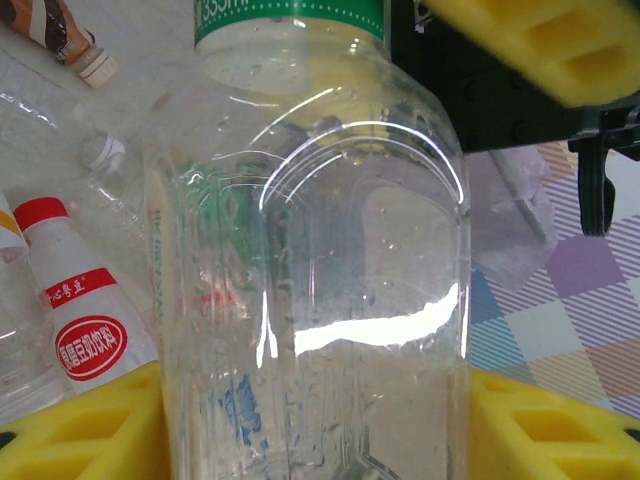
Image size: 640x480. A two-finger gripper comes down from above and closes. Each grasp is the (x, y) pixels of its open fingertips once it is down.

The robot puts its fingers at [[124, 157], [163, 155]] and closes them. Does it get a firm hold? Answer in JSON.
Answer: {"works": false, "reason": "misses"}

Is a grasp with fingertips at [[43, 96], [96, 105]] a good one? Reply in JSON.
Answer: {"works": false, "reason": "misses"}

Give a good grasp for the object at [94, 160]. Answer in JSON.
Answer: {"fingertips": [[59, 158], [126, 155]]}

